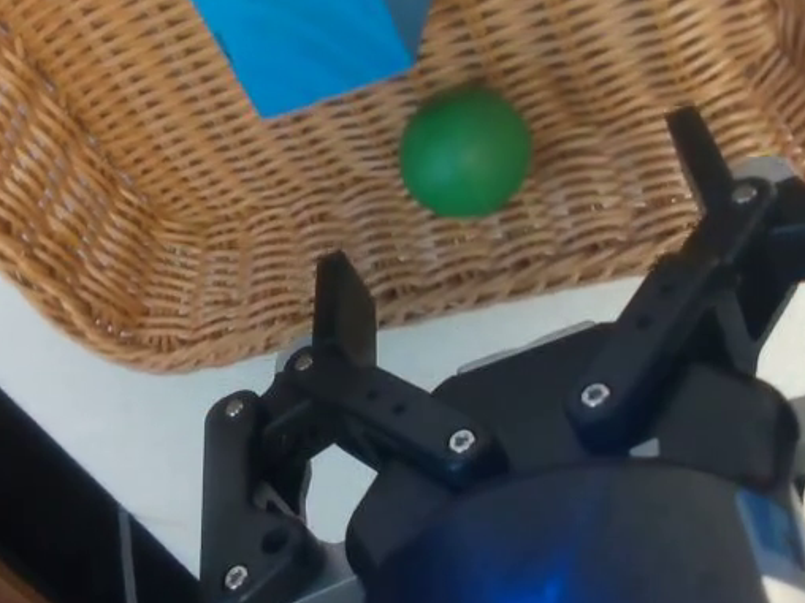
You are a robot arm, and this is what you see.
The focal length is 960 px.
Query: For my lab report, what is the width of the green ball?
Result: About 43 millimetres, judging by the image.
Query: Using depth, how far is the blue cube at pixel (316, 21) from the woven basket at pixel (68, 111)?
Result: Looks like 141 millimetres.
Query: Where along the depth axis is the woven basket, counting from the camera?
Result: The camera is 355 millimetres from the woven basket.
